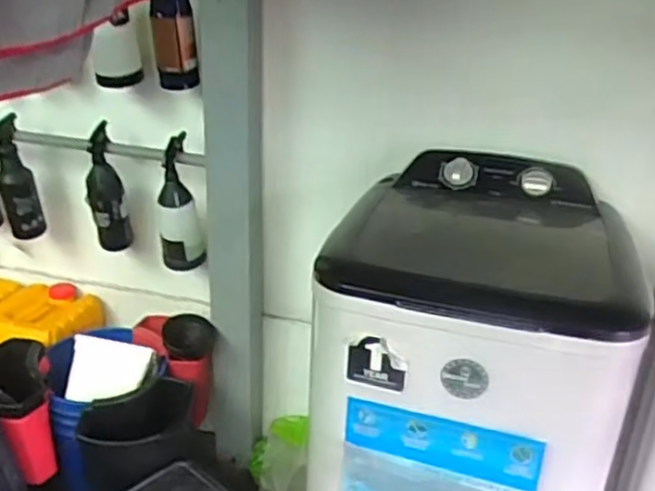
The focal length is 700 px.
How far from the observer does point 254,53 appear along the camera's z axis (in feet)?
3.915

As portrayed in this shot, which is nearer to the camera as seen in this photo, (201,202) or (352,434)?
(352,434)

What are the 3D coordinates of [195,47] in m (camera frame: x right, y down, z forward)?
(-0.250, -0.374, 1.319)

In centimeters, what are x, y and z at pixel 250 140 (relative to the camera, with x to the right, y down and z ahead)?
(-15.0, -20.5, 135.9)

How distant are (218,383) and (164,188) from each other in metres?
0.525

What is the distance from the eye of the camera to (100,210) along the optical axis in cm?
154.5

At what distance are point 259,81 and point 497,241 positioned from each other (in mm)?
521

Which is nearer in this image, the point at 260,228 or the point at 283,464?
the point at 260,228

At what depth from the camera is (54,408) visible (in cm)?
146.3

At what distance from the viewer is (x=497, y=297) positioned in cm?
99.4

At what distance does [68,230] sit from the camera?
5.692ft

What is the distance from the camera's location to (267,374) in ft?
5.682

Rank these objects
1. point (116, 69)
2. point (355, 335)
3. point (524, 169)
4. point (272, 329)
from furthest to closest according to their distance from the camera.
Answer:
point (272, 329), point (116, 69), point (524, 169), point (355, 335)

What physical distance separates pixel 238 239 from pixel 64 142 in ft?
1.474

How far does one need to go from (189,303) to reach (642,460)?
3.536 ft

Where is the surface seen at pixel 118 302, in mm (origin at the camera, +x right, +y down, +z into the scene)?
(-540, 147, 1797)

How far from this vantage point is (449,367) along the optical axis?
3.297 ft

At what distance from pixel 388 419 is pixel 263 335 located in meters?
0.681

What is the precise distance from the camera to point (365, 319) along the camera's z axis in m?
1.022

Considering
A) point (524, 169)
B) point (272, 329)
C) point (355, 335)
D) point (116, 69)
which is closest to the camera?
point (355, 335)

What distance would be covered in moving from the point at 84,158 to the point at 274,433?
32.06 inches

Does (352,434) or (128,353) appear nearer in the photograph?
(352,434)

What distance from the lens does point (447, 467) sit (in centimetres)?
107.4
